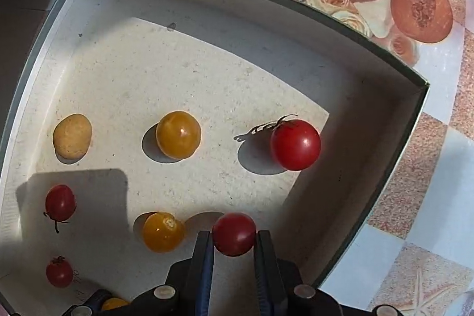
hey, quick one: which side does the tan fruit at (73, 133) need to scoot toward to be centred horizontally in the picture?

right

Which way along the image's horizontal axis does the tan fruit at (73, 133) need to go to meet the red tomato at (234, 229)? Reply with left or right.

right

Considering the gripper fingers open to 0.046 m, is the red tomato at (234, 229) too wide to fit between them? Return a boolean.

false

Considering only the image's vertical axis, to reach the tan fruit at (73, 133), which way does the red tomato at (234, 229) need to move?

up

